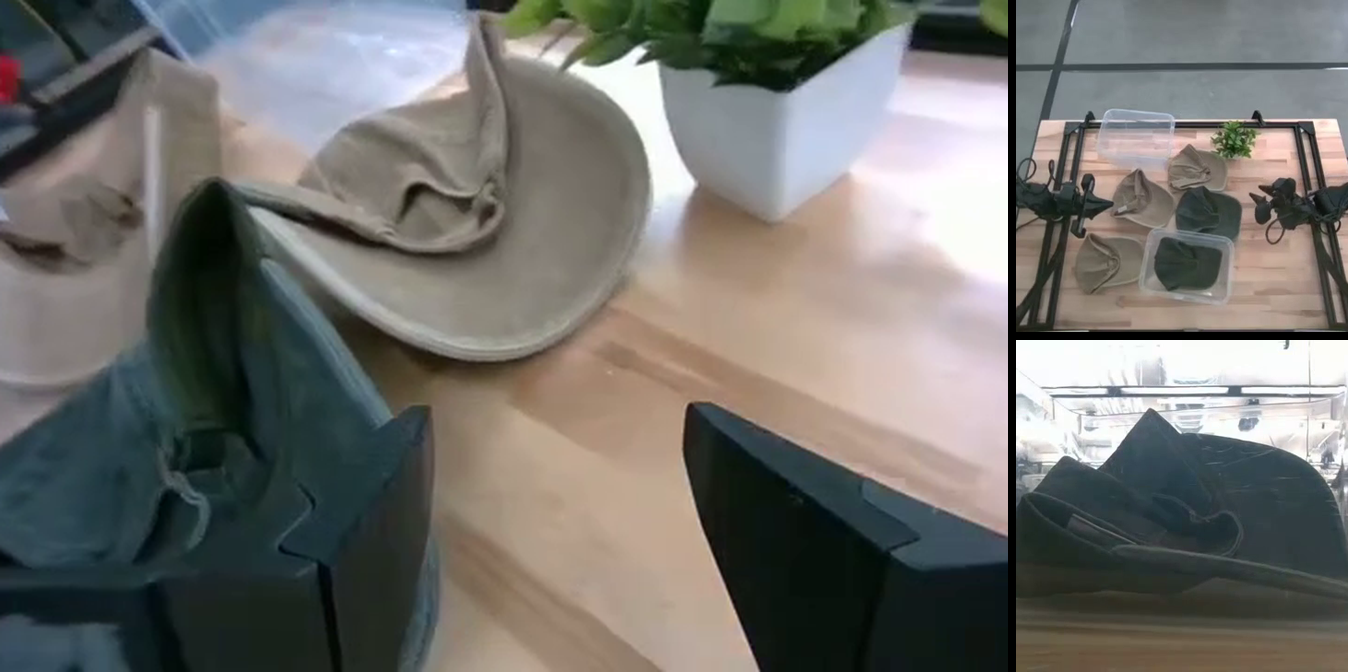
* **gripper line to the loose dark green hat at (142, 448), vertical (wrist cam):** Down by 8 centimeters.
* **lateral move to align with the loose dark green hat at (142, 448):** Left by 17 centimeters.
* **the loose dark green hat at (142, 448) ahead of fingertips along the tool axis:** 13 centimeters.
